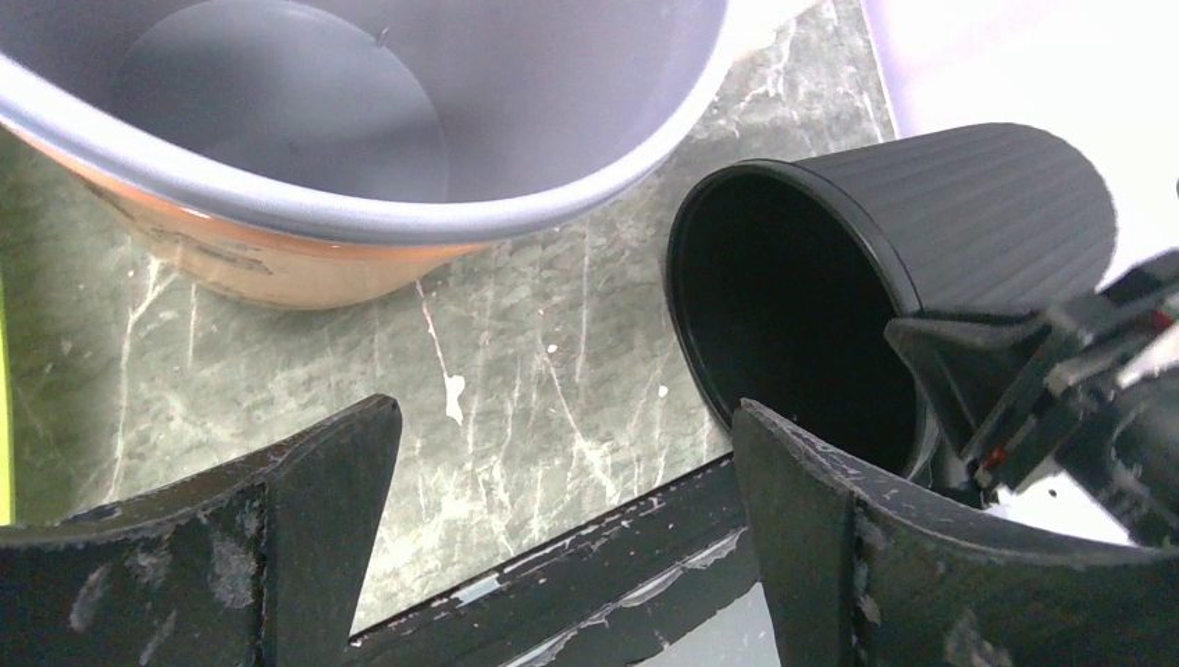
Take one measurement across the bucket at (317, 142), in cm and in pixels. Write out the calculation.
Real span: about 14.0 cm
Edges: (46, 154), (669, 154)
Span in the image = 669 - 46 = 623 px
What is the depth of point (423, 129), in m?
0.422
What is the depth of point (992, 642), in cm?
5.7
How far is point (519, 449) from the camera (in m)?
0.434
